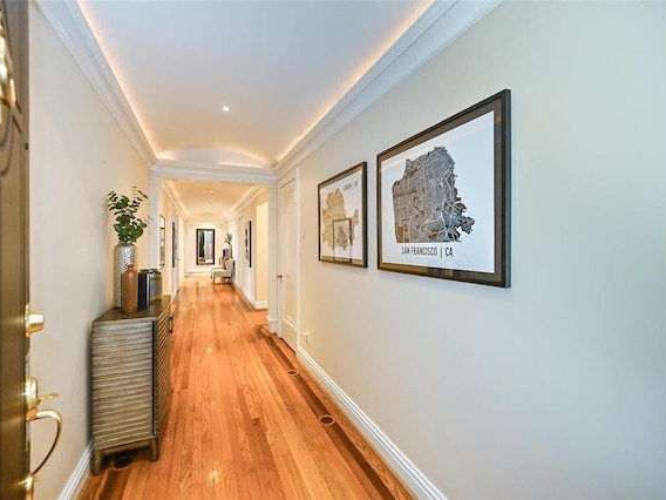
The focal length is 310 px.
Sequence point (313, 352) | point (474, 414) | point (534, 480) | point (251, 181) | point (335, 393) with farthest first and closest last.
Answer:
point (251, 181) → point (313, 352) → point (335, 393) → point (474, 414) → point (534, 480)

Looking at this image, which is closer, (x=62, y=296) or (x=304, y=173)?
(x=62, y=296)

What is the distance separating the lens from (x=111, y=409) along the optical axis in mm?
1787

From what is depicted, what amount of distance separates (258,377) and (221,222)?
10.9 m

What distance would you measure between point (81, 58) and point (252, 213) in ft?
16.9

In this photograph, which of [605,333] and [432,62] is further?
[432,62]

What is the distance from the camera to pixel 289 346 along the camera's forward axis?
13.4 feet

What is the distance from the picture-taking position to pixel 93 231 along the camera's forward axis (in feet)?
6.07

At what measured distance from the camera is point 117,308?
2.09m

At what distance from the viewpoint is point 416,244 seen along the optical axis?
162cm

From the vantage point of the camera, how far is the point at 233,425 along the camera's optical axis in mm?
2278

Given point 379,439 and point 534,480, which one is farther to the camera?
point 379,439

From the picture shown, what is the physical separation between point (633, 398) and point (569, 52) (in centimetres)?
107

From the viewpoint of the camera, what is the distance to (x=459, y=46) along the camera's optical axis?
1408 mm

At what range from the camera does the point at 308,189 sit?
3.26 m

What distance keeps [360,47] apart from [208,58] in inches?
38.8

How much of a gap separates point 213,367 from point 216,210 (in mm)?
7684

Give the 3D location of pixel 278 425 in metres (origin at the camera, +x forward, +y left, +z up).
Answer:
(2.30, 0.42, -1.32)

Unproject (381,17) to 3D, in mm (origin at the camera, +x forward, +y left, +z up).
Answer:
(1613, -252, 1224)

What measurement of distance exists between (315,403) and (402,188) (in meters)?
1.99

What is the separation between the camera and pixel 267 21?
5.42ft

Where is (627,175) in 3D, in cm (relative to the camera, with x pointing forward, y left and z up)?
(88, -83, 21)

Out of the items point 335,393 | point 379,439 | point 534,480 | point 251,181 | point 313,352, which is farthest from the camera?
point 251,181
